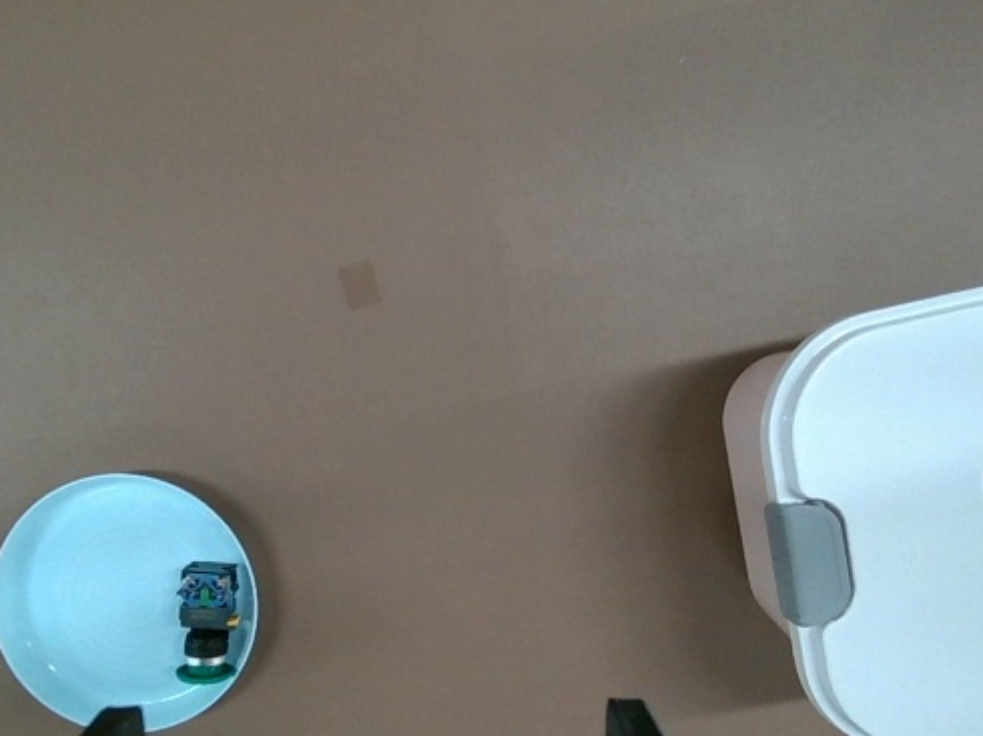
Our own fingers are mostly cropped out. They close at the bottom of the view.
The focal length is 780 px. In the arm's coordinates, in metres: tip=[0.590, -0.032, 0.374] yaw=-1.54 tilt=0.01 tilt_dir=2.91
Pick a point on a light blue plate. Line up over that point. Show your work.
Light blue plate: at (91, 562)
Where the gripper would land: (417, 455)
Offset right in the image ≈ -0.232 m
Offset up in the image ≈ -0.071 m
Image right, in the arm's axes = (cos(yaw), sin(yaw)) = (cos(-1.54), sin(-1.54)) = (0.031, -1.000)
Image up, in the arm's axes = (-sin(yaw), cos(yaw)) = (1.000, 0.031)
Move = offset right × image right + offset up × image up = -0.232 × (0.031, -1.000) + (-0.071) × (1.000, 0.031) = (-0.078, 0.230) m
Goal = tip + move = (0.590, -0.032) + (-0.078, 0.230) = (0.512, 0.198) m
Distance to move = √((-0.078)² + 0.230²) = 0.243 m
Lined up already (within 0.02 m)? 0.243 ≥ 0.02, so no
